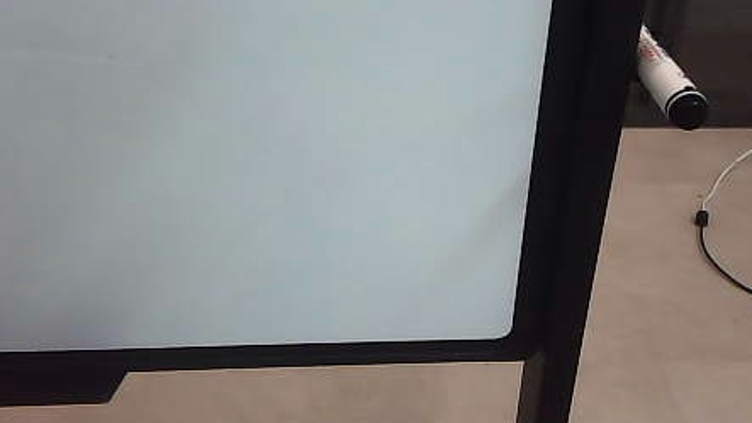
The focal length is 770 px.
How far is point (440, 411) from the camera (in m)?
1.35
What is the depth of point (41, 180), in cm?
37.3
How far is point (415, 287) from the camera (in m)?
0.42
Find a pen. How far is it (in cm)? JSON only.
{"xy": [666, 82], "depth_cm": 31.4}
